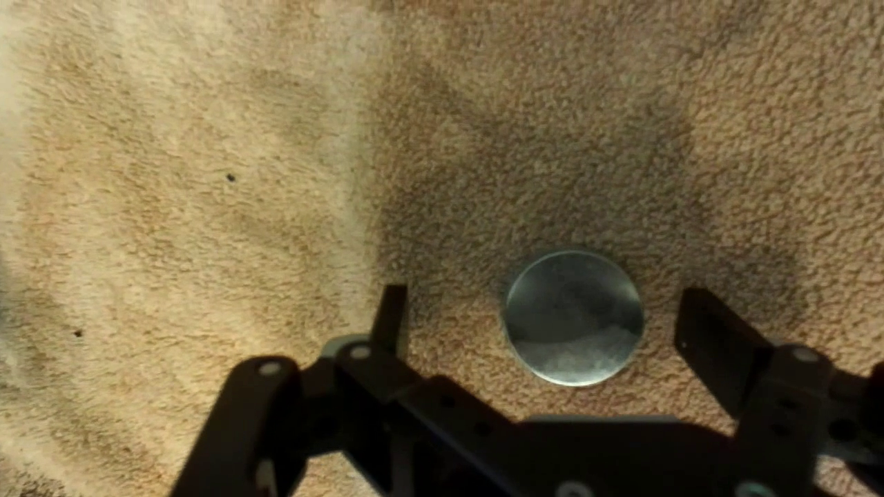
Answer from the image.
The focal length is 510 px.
Which of the towel at pixel (x=207, y=110) and the lid at pixel (x=574, y=322) is at the front, depth-wise?
Answer: the lid
In this image, is the lid at pixel (x=574, y=322) narrower than 7 centimetres? Write 1 for yes and 0 for no.
Answer: 1
